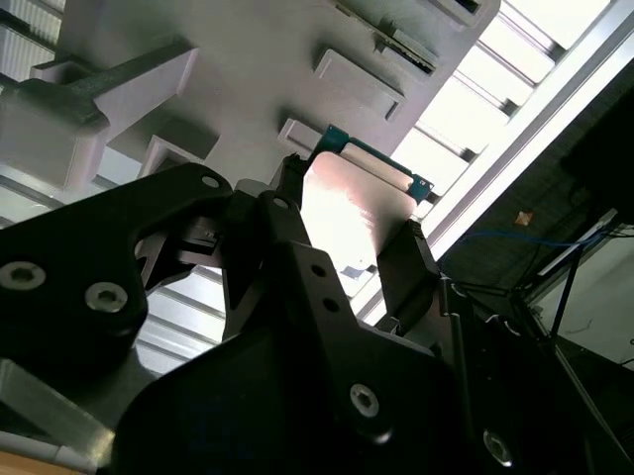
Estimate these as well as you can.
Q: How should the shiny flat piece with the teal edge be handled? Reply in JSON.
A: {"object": "shiny flat piece with a teal edge", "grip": "gentle but secure", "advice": ["avoid bending it", "avoid scratching the shiny face", "do not press hard on the teal edge"]}
Q: Determine whether the surface at column 254, row 109 is positioned farther from the camera than the surface at column 608, row 278.
A: nope
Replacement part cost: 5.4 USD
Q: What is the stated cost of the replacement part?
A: The replacement part costs 5.4 USD.
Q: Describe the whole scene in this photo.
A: A black robotic gripper with visible screws holds a flat, shiny metallic piece with a teal edge that looks like a circuit board. Behind it is a grey moulded surface with slots and raised parts, next to bright white slatted areas. On the right is a dark floor with a blue cable and some thin black bars.
Q: How far is the surface at column 561, row 258 located from the surface at column 480, row 279 (millimeters)?
A: about 347mm
Q: Need the camera-distance difference: the surface at column 581, row 301 minus the point at column 352, row 203. In millimeters, please.
A: about 1083mm
Q: Give me the direct distance from the surface at column 194, row 36 to the point at column 352, row 203. In millimeters, please.
A: about 160mm
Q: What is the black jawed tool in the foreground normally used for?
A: It is a gripper, normally used for grasping and holding objects.
